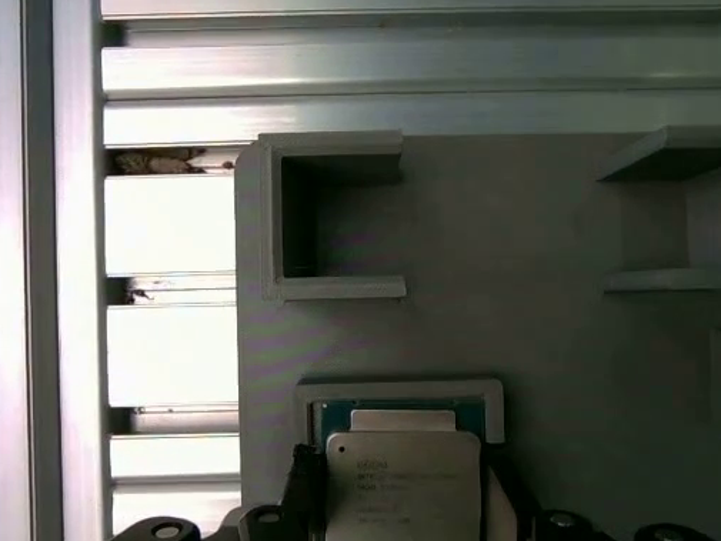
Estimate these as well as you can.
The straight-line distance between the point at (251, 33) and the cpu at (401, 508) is six inches.
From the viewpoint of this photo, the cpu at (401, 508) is six inches away.
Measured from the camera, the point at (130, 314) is seven inches away.
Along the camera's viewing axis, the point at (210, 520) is seven inches out.
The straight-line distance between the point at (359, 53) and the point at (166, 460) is five inches.
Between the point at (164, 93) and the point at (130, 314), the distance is three inches.
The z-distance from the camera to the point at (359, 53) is seven inches.
